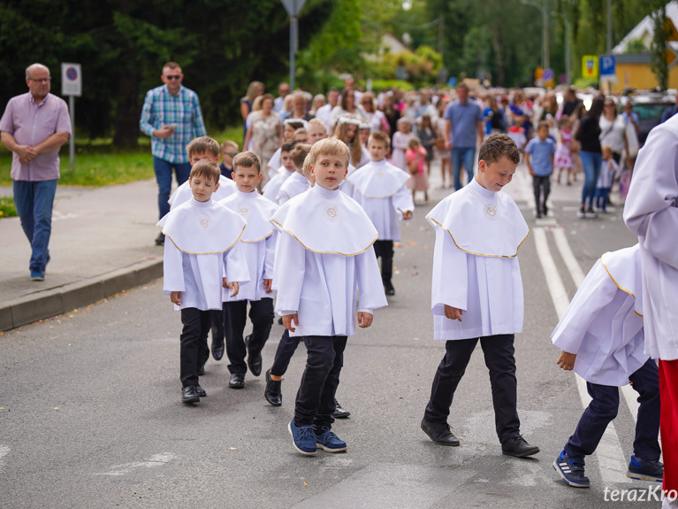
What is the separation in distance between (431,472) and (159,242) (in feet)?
26.1

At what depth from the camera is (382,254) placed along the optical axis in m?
9.76

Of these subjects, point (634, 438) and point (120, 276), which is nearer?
point (634, 438)

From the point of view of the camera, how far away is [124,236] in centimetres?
1262

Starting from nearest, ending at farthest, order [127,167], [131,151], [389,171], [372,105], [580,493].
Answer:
[580,493] → [389,171] → [372,105] → [127,167] → [131,151]

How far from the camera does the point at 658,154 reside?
3.64 meters

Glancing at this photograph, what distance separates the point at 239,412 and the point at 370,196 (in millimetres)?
4056

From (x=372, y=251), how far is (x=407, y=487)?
1.45 metres

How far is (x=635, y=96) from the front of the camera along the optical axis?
23.0m

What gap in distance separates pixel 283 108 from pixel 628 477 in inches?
527

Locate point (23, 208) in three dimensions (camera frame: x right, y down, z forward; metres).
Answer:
(-3.28, -0.48, 9.97)

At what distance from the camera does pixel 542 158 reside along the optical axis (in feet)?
51.9

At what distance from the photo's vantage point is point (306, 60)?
42687mm

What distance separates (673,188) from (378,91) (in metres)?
69.5

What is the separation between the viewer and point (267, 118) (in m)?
13.7

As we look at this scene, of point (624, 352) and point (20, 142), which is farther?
point (20, 142)

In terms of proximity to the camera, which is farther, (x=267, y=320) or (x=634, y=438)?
(x=267, y=320)

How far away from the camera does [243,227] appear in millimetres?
6480

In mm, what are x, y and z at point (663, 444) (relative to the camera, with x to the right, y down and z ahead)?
(1295, 759, 3789)

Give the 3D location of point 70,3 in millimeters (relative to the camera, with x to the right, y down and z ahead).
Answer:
(-7087, -6599, 25294)

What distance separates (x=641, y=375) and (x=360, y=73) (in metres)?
66.6

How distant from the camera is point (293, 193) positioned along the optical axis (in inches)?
309

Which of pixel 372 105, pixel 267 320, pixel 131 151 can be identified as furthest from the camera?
pixel 131 151
